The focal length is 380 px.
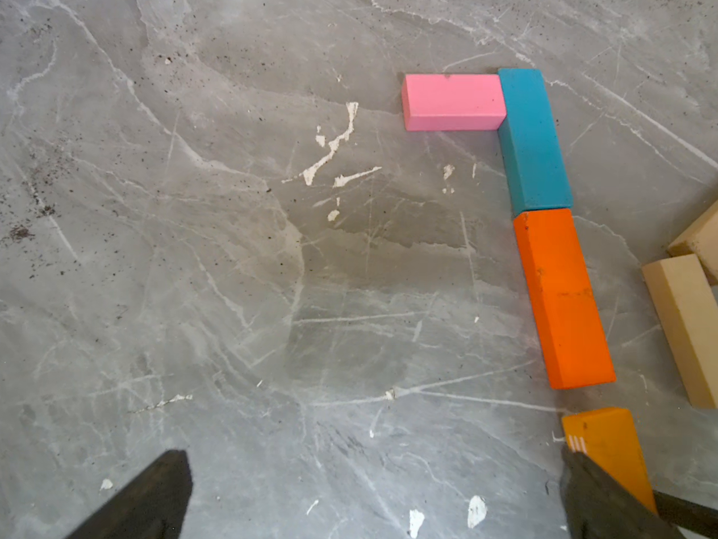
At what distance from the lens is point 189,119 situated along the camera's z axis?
0.730ft

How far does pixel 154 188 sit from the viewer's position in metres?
0.210

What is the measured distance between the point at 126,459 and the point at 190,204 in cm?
11.9

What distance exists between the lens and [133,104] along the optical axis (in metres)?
0.222

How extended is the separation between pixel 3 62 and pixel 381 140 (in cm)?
22.3

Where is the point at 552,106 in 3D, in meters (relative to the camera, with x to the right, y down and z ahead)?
(0.129, -0.102, 0.248)

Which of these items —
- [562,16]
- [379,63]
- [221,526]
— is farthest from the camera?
[562,16]

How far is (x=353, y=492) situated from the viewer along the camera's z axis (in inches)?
7.12

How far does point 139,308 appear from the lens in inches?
7.63

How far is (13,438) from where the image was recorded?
0.576ft

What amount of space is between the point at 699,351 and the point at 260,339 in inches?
9.00

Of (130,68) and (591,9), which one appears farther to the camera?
(591,9)

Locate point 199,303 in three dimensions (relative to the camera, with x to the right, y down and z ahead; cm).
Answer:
(-8.1, 1.6, 19.7)

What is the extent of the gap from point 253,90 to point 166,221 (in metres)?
0.091

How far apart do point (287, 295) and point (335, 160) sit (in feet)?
0.263

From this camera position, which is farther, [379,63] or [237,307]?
[379,63]

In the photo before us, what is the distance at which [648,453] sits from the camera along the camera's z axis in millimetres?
196

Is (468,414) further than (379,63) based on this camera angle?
No

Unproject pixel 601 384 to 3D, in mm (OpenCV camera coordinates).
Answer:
(131, 58, 204)

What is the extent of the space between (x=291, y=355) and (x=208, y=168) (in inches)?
4.28

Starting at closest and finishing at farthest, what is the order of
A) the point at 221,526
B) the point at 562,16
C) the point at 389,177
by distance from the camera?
the point at 221,526
the point at 389,177
the point at 562,16

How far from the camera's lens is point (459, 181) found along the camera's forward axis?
228mm

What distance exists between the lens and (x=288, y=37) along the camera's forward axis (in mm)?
244
